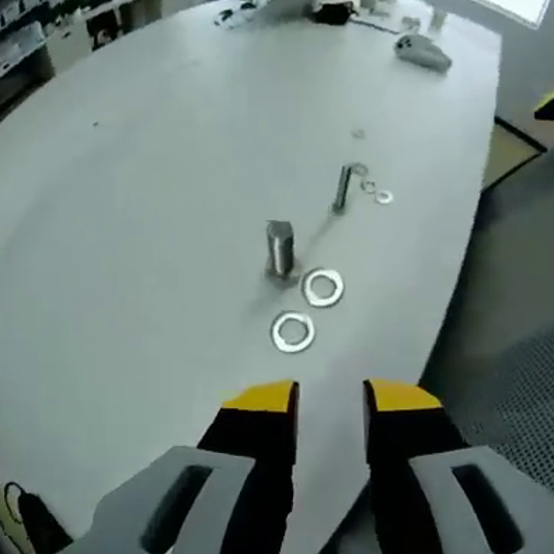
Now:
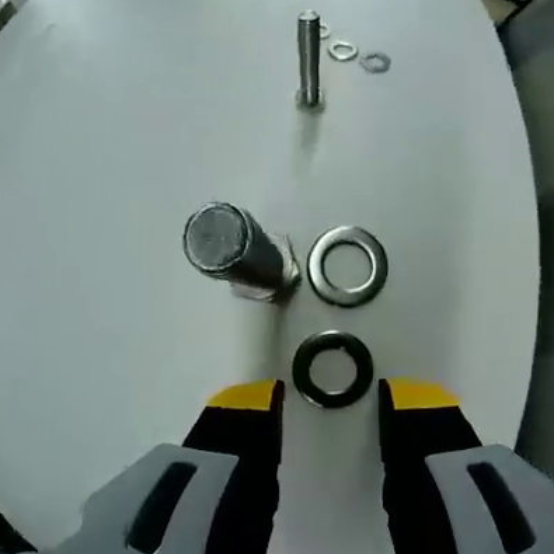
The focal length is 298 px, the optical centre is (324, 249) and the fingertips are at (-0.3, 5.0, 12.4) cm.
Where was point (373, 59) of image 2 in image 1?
[383, 196]
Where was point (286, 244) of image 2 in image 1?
[298, 264]
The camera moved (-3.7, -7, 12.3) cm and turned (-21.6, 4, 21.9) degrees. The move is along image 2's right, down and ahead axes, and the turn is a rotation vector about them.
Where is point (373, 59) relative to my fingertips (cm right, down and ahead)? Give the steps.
Match in image 1: (383, 196)
Lens distortion: too large to triangulate
Depth: about 16.7 cm
Right of the camera: about 3.3 cm
Down from the camera: about -12.7 cm
From the fingertips = (right, down, depth) - fingertips = (3.3, -12.7, 16.7) - (-0.3, 5.0, 12.4) = (3.6, -17.7, 4.3) cm
Between the fingers? no
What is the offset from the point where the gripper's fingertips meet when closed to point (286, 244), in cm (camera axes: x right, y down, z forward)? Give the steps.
Match in image 1: (298, 264)
Lens distortion: small
With the camera's turn undone = (298, 264) rotated by (21.6, -4, -21.9) degrees = (261, 164)
Parallax in y = 164 - 244 = -80 px
Pixels from centre = 164 - 249 = -85 px
Depth = (focal length * move down - pixels from centre * move ahead) / parallax = (298 * (-7) - (-85) * 12.3) / (-80) = (-2086 - (-1045.5)) / (-80) = -1040.5 / (-80) = 13.0 cm
Right of the camera = (x - centre x) * depth / focal length = (286 - 324) * 13.0 / 298 = -1.7 cm
Down from the camera = (y - centre y) * depth / focal length = (244 - 249) * 13.0 / 298 = -0.2 cm
From the fingertips = (right, down, depth) - fingertips = (-1.7, -0.2, 13.0) - (-0.3, 5.0, 12.4) = (-1.4, -5.2, 0.6) cm
Between the fingers? no
